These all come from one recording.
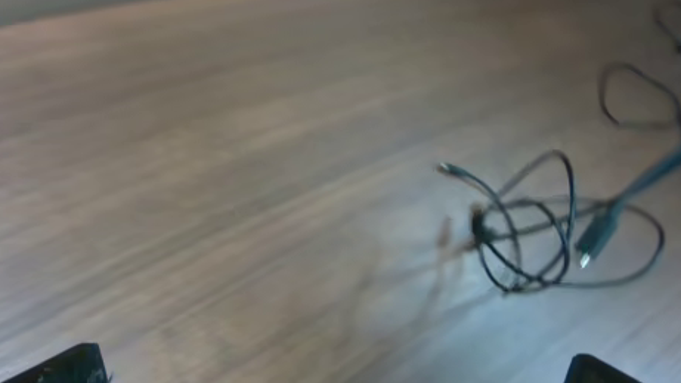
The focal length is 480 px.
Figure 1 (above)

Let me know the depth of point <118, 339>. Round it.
Around 33 cm.
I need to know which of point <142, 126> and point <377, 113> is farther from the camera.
Point <377, 113>.
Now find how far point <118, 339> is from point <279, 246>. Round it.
Around 14 cm.
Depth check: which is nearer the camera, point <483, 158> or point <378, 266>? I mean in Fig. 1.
Point <378, 266>.
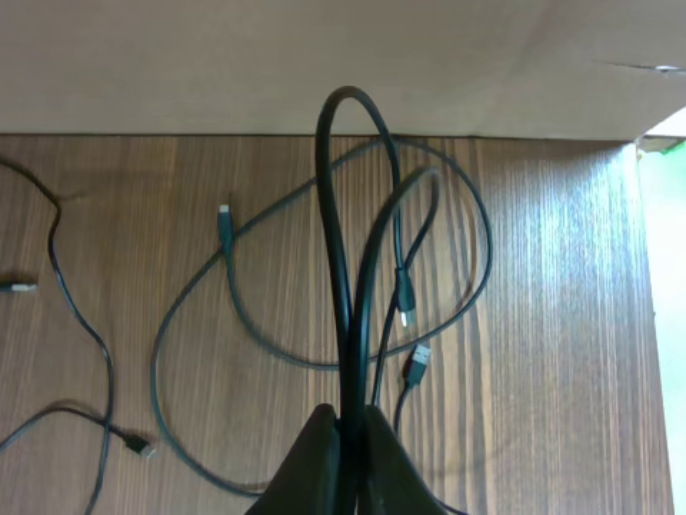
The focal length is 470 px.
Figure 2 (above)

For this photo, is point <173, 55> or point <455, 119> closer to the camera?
Point <173, 55>.
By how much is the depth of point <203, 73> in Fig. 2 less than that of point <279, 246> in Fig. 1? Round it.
8 cm.
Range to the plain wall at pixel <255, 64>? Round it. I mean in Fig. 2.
Around 31 cm.
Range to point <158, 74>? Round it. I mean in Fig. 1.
Around 42 cm.
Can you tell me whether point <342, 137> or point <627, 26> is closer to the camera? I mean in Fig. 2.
Point <627, 26>.
